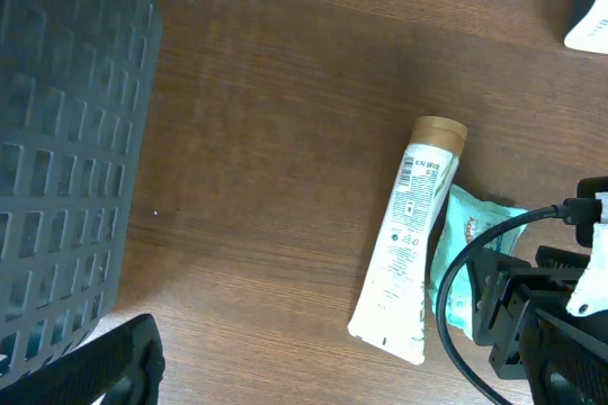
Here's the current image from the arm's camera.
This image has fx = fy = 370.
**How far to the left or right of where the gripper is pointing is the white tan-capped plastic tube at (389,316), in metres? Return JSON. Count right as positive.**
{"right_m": 0.041}

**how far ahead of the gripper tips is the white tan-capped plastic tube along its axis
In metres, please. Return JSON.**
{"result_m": 0.176}

